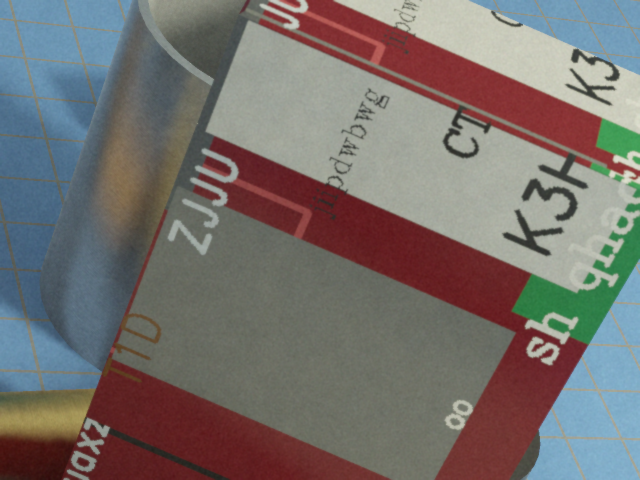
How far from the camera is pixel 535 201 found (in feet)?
1.267

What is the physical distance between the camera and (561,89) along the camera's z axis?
1.295 feet

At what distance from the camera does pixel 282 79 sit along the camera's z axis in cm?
38.4

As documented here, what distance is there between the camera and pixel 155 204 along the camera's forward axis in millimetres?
534

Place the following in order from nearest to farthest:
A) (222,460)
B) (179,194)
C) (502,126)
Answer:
(502,126) → (179,194) → (222,460)

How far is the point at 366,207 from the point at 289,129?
0.073ft

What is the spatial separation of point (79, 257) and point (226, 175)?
0.557 feet

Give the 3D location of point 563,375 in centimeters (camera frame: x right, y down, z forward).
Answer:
(5.0, 2.8, 40.9)

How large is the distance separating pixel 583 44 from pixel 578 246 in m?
0.422

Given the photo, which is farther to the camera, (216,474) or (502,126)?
(216,474)

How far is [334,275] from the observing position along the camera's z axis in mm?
408

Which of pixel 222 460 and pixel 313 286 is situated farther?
pixel 222 460

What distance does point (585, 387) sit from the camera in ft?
2.098

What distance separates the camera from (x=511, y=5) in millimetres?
804

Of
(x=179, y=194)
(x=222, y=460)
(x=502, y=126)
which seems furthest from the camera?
(x=222, y=460)

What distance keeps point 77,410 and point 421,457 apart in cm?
12.3

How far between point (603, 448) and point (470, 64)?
0.844ft

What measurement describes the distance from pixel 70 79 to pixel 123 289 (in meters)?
0.137

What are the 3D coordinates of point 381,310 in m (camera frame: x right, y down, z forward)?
(0.013, 0.014, 0.410)

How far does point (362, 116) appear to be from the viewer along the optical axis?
1.260ft

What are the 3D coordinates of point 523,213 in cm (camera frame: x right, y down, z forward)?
(4.0, -0.5, 38.8)

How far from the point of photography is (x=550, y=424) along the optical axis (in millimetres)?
620
